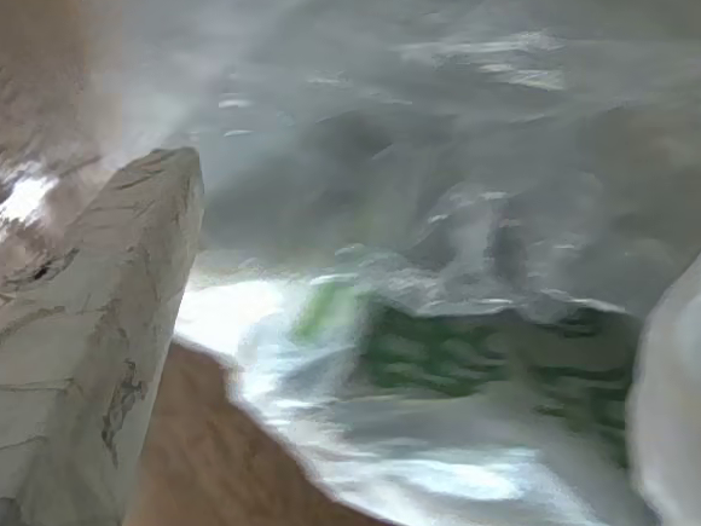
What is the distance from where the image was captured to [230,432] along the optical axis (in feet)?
2.150

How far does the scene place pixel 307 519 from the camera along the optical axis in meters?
0.684

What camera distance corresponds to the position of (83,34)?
0.512m

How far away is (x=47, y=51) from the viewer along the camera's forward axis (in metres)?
0.528

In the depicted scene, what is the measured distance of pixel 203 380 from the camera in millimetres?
630

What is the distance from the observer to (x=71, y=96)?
53.9cm
